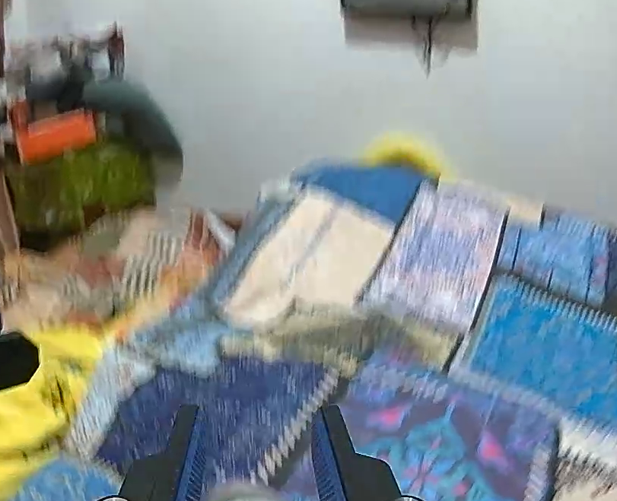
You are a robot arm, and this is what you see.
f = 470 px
Estimate how far the spot at pixel column 605, row 144 lies from the spot at pixel column 580, row 408 in the physical scene. Report lengths in inches. Use a full sentence.
Answer:
Measured point to point, the spot at pixel column 580, row 408 and the spot at pixel column 605, row 144 are 44.6 inches apart.
Does the spot at pixel column 93, row 52 or the spot at pixel column 605, row 176 sit farther from the camera? Use a full sentence.
Answer:
Of the spot at pixel column 93, row 52 and the spot at pixel column 605, row 176, the one farther from the camera is the spot at pixel column 93, row 52.
What's the difference between how far the spot at pixel column 570, row 66 is and how far the spot at pixel column 26, row 288 is from the camera (inches)? Use a full sentence.
Answer:
The spot at pixel column 570, row 66 is more remote from the camera than the spot at pixel column 26, row 288 by 11.2 inches.
Who's closer to the camera, the spot at pixel column 166, row 311 or the spot at pixel column 580, row 408? Use a full sentence.
Answer:
The spot at pixel column 166, row 311 and the spot at pixel column 580, row 408 differ in depth, and the closer of them is the spot at pixel column 580, row 408.
How far from the camera would you say the spot at pixel column 605, row 144 is (inches)? Use a full sentence.
Answer:
The distance from the camera to the spot at pixel column 605, row 144 comes out to 48.6 inches.
